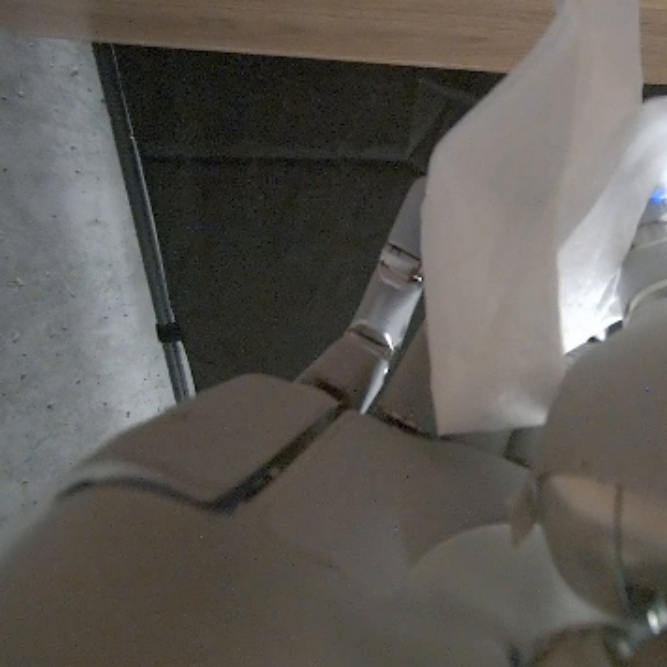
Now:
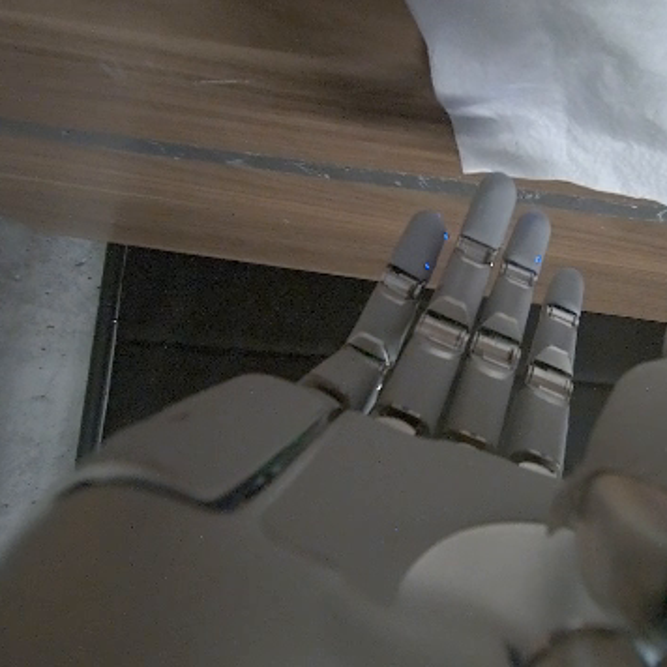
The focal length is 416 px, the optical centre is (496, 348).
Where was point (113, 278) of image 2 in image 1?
[112, 87]
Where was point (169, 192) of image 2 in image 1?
out of view
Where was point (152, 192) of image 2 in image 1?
out of view
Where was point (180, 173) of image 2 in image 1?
out of view
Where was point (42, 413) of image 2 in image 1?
[101, 235]
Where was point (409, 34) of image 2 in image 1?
out of view
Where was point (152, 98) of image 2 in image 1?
out of view
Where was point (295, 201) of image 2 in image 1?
out of view
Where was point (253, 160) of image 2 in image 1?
out of view
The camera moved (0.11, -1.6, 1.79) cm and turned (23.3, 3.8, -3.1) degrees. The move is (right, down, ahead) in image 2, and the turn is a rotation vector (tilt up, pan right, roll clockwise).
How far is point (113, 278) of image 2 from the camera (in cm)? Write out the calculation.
In image 1: (112, 87)
Lens distortion: small, but non-square pixels can throw off triangulation
Depth by eye ≈ 49.3 cm
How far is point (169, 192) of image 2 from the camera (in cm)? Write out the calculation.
In image 1: out of view, so can't triangulate
Depth by eye ≈ 29.7 cm
